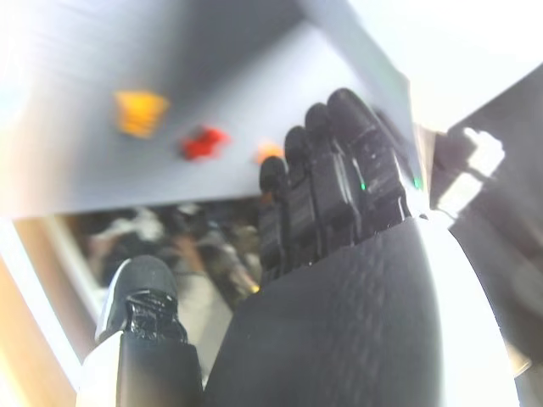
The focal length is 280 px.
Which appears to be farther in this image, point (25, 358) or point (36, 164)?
point (25, 358)

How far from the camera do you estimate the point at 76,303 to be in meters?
0.475

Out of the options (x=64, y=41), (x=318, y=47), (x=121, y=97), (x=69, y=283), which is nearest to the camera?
(x=64, y=41)

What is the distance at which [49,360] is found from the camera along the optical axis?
15.94 inches

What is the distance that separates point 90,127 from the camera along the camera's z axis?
0.808 feet

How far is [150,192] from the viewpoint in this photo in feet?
1.354

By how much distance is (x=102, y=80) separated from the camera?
213mm

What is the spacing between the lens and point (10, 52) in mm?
160

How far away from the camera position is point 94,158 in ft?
0.930

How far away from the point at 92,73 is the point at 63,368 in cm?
44.3

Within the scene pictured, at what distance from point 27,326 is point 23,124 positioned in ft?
1.195

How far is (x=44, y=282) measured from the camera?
0.453m

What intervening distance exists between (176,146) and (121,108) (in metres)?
0.100

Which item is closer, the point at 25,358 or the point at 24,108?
the point at 24,108

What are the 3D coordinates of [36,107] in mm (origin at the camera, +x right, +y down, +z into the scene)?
(-186, -80, 200)

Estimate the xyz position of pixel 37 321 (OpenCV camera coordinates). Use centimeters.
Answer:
(-38.8, 16.2, 41.8)

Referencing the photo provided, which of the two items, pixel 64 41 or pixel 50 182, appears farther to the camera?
pixel 50 182

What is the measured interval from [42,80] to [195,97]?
13.0cm

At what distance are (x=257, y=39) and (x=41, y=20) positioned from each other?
0.169m

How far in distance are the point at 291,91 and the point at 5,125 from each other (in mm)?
304

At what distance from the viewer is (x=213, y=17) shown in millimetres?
220

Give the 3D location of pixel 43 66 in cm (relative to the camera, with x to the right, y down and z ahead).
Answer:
(-16.2, -9.9, 17.8)

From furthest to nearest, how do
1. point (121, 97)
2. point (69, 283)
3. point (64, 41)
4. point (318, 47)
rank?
point (69, 283), point (318, 47), point (121, 97), point (64, 41)
